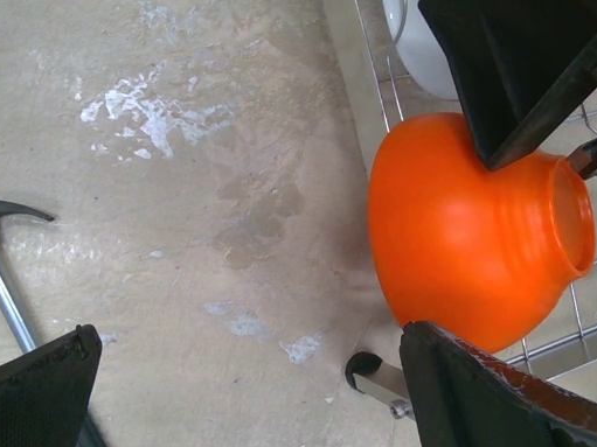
> how far the spot at [252, 60] from the orange bowl @ [473, 237]
16.4 centimetres.
> how far the spot at [307, 166] from the hammer @ [6, 301]
16.8 centimetres.
> how far the spot at [32, 39] from the spot at [214, 420]
21.7 centimetres.
> how far the spot at [21, 36] from the spot at [580, 28]
24.2 centimetres.
> From this vantage point, how far off is the orange bowl @ [473, 237]?
18.1 centimetres.
> the spot at [214, 420] further than 10 centimetres from cam
(yes/no)
Yes.
> So how far away from us is the hammer @ [6, 301] in this picture?
22.8 centimetres.
